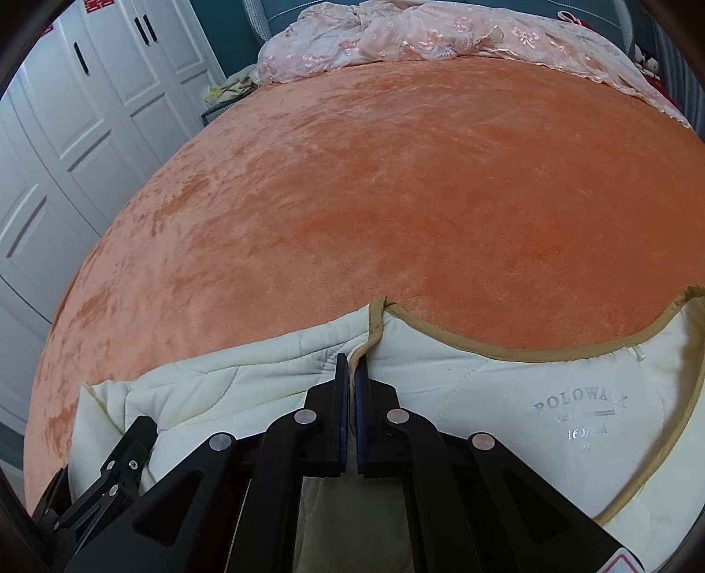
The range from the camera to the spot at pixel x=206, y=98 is 1.07 m.
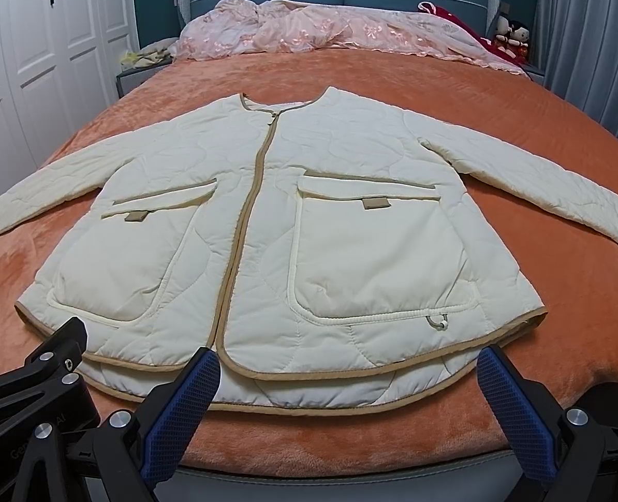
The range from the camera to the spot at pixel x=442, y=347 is 0.21 m.
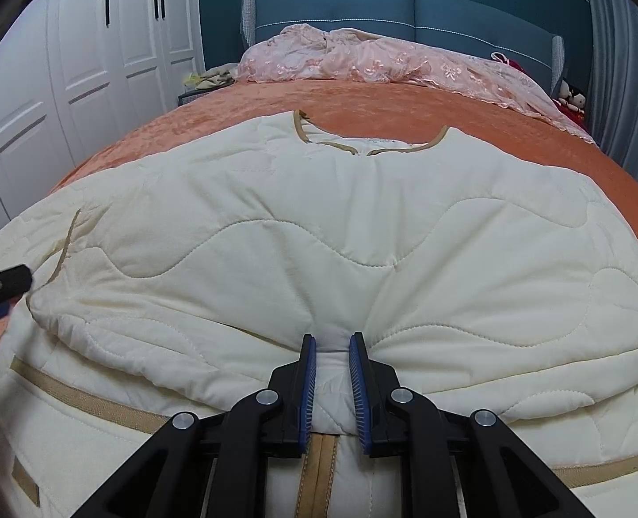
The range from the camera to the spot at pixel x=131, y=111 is 1.03 m.
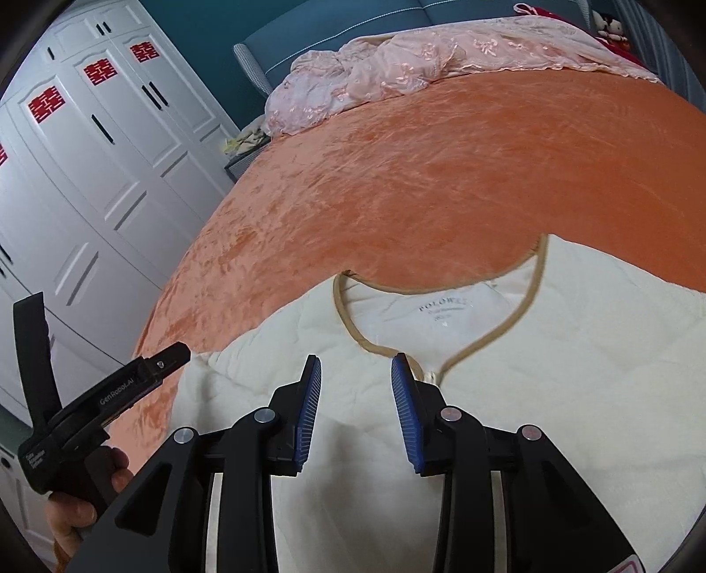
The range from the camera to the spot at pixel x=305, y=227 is 0.39 m.
